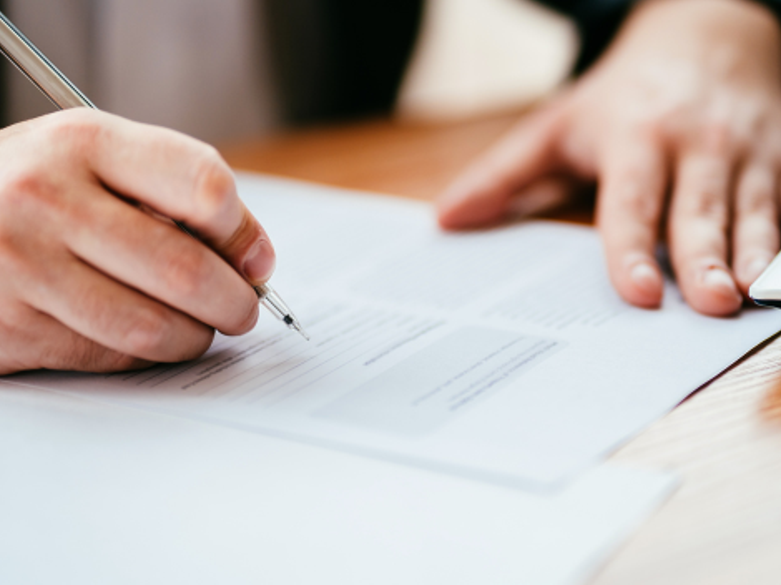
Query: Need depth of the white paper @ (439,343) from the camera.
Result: 0.418 metres.
